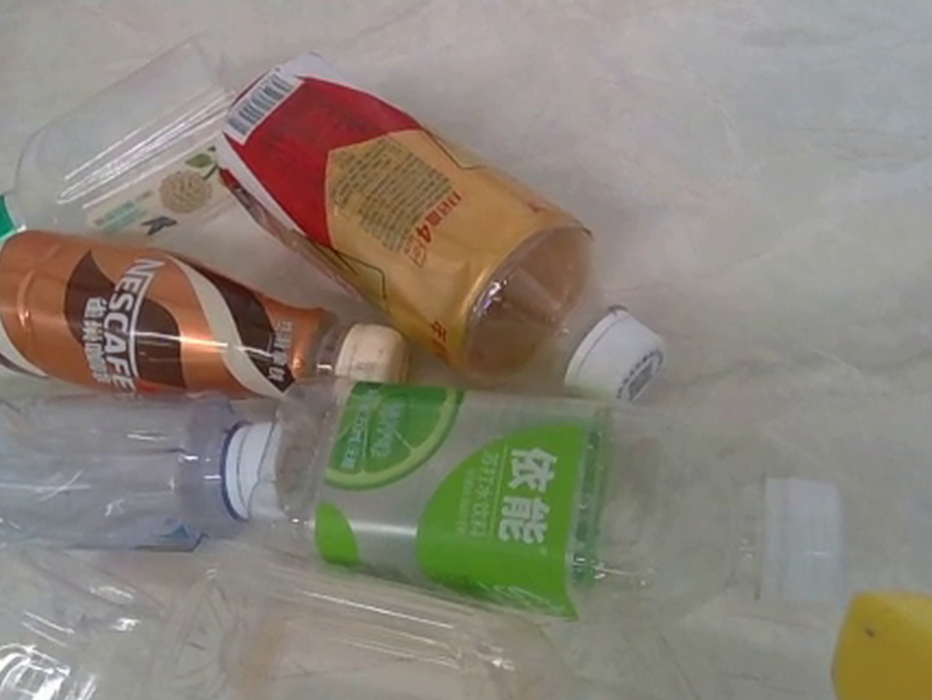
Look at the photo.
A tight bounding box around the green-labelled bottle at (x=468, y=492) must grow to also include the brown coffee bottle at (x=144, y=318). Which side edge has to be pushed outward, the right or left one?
left
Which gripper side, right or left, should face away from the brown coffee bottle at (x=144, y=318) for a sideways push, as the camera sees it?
right
